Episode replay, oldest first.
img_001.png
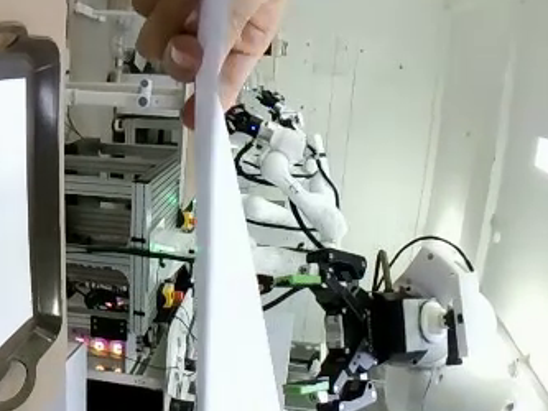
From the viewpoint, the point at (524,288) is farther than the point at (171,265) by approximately 0.82 metres.
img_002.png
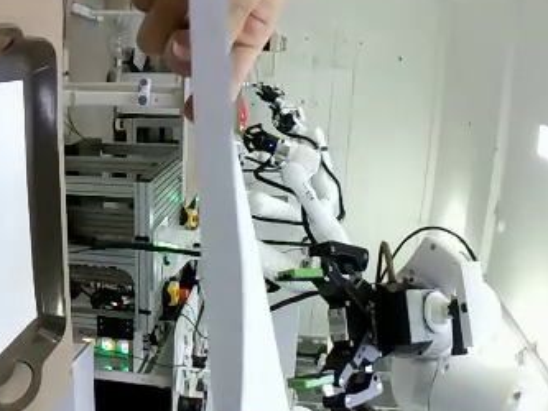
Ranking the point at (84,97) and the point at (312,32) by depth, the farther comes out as the point at (312,32).
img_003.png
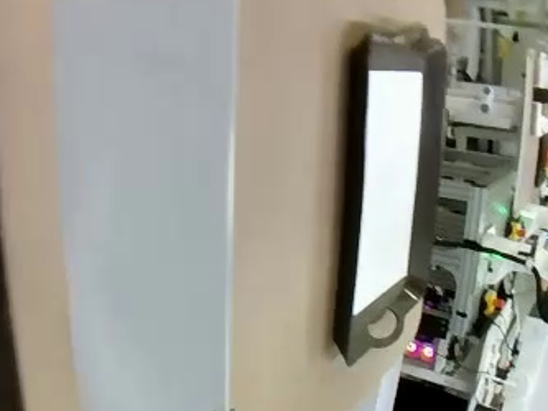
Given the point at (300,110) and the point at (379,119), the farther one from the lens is the point at (379,119).
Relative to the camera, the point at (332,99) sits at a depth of 0.62 metres.
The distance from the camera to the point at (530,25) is 4.23 metres.
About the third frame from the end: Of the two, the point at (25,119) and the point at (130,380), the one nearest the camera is the point at (25,119).
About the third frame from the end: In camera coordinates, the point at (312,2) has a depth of 5.20 metres.
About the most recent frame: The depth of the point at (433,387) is 3.04 metres.
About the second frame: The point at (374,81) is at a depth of 5.34 metres.
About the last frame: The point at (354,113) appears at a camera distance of 0.64 metres.
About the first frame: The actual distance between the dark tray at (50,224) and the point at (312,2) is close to 4.90 metres.
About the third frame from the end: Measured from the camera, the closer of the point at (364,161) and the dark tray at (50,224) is the dark tray at (50,224).
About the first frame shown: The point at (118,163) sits 2.54 metres from the camera.
